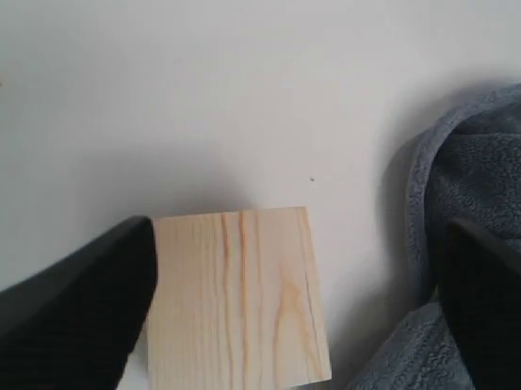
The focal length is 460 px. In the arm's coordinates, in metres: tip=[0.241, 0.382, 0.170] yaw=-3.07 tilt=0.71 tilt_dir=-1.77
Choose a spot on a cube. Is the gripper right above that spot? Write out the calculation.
Cube: at (236, 296)
Going straight down, the gripper lands at: (243, 285)
Error right in the image ≈ -0.002 m
Error up in the image ≈ -0.005 m
Image right, in the arm's axes = (cos(yaw), sin(yaw)) = (cos(-3.07), sin(-3.07)) = (-0.997, -0.072)
Image up, in the arm's axes = (-sin(yaw), cos(yaw)) = (0.072, -0.997)
Move = error right * image right + error up * image up = -0.002 * (-0.997, -0.072) + (-0.005) * (0.072, -0.997) = (0.002, 0.005) m
Goal = tip + move = (0.241, 0.382) + (0.002, 0.005) = (0.243, 0.387) m
Length of the move = sqrt(0.002^2 + 0.005^2) = 0.005 m
Lined up (within 0.02 m)? 0.005 < 0.02, so yes
